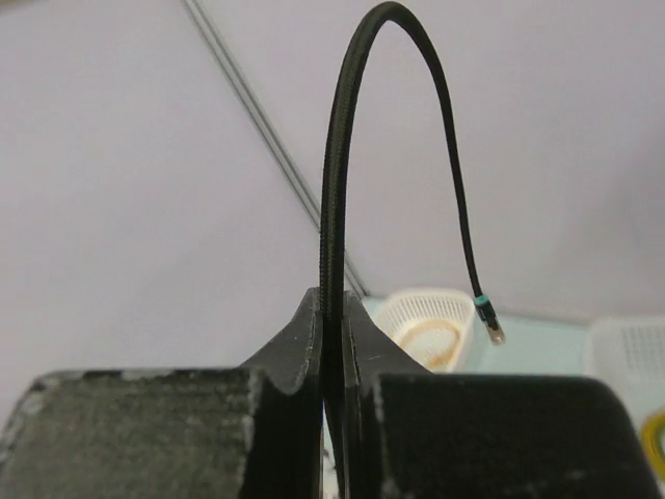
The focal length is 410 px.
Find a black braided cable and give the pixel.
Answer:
[335, 187]

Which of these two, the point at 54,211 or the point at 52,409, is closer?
the point at 52,409

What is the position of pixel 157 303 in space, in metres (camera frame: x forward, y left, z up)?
(0.825, 0.367, -0.104)

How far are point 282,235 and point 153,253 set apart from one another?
12.57 inches

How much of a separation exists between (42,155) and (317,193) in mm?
572

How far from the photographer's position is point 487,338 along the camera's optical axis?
87.4 centimetres

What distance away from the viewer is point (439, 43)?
24.00 inches

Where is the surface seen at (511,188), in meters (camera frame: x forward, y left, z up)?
(0.704, -0.304, 0.110)

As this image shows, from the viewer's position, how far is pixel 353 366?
3.15 inches

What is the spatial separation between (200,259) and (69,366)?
12.19 inches

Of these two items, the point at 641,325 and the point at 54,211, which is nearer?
the point at 641,325

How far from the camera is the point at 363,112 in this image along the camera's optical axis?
782 millimetres

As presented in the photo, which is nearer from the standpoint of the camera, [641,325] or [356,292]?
[641,325]

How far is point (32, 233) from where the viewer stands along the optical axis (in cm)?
67.9

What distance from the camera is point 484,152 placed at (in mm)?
690

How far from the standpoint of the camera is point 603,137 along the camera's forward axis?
56.9 centimetres

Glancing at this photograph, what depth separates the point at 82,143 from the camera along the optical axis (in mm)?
725

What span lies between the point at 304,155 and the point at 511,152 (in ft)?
1.556
